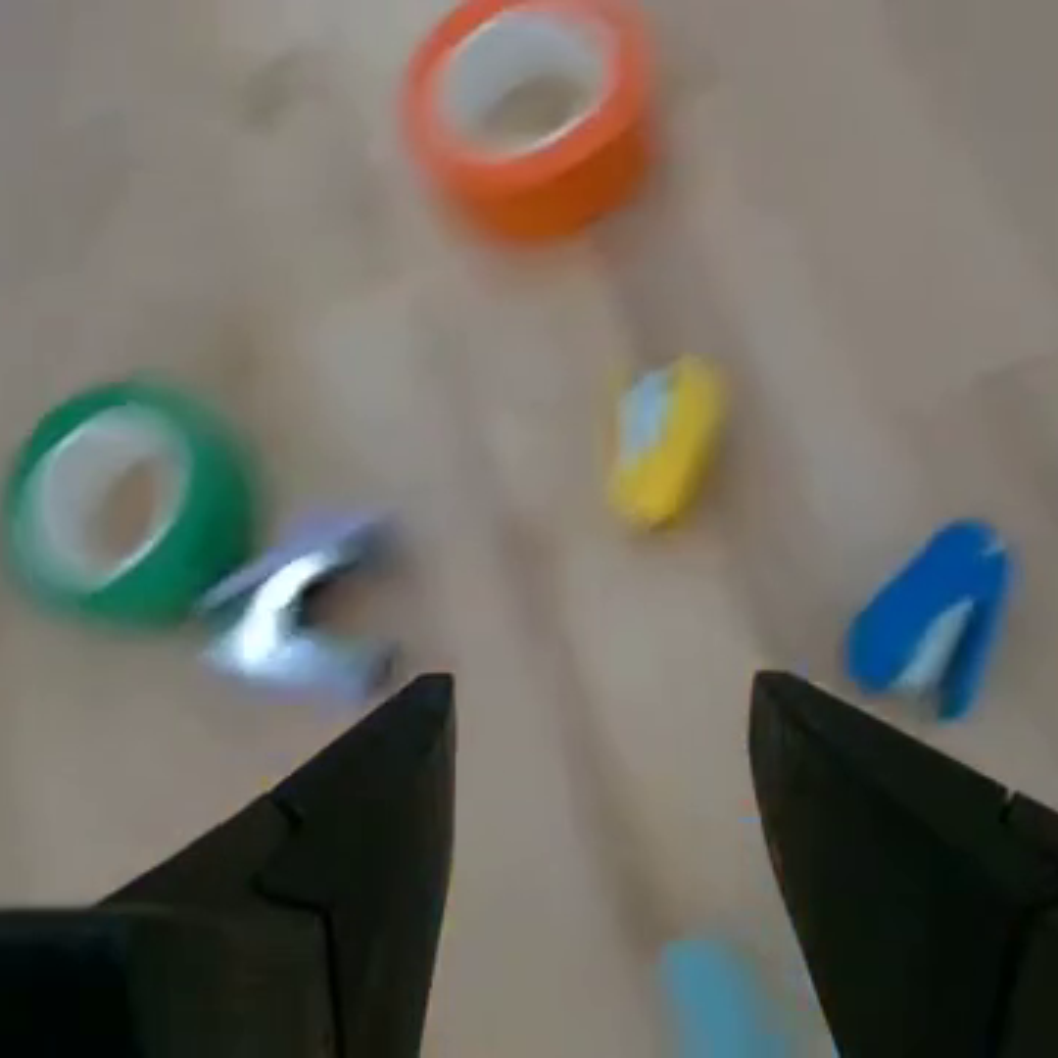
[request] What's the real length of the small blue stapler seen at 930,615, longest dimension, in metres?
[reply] around 0.036 metres
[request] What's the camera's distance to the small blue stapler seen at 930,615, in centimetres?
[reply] around 18.6 centimetres
